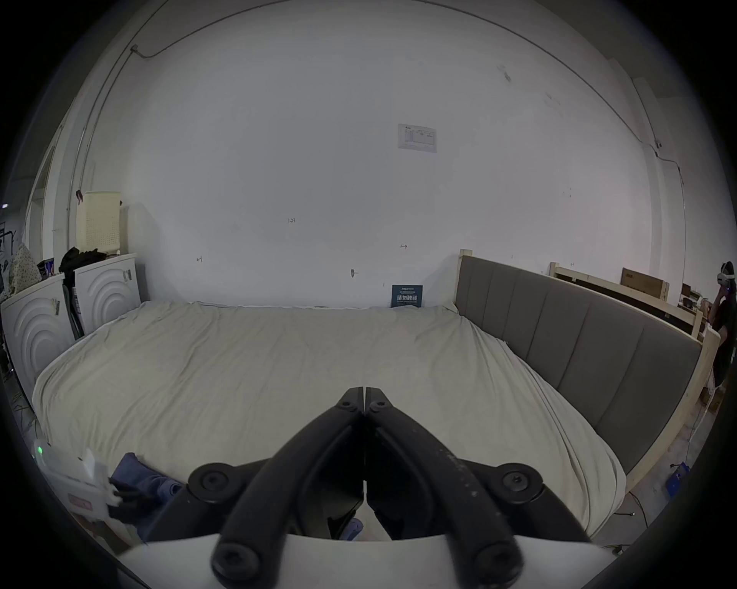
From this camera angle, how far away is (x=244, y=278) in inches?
45.05

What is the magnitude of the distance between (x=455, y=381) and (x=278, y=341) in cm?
59.6

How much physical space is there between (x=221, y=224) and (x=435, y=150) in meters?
1.303

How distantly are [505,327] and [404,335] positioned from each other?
1.257 ft

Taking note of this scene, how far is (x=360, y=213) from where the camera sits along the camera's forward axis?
3.612ft

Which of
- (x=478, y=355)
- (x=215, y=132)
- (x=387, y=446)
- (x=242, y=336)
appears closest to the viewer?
(x=387, y=446)

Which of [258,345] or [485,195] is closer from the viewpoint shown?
[258,345]

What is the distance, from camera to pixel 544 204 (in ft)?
3.680

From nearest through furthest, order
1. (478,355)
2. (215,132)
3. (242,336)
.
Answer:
(478,355) → (242,336) → (215,132)

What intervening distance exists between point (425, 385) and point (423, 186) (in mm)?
1007

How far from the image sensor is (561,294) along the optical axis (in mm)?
436

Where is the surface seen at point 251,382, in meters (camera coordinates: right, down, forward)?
(-0.312, 0.232, 0.497)

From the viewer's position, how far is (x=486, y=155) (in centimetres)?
103.2

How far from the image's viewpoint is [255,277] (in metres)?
1.147

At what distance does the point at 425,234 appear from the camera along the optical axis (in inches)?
45.25

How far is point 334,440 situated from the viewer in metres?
0.065

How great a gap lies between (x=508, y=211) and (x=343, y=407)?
149.3 centimetres

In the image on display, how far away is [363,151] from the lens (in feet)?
3.301

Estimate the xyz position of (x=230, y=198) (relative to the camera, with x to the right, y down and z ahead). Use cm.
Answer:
(-79.4, -55.9, 101.2)

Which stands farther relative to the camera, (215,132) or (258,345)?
(215,132)

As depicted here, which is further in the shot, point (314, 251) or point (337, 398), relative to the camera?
point (314, 251)

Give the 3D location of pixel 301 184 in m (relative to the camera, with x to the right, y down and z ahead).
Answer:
(-0.359, -0.590, 1.033)

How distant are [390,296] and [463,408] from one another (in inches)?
33.19
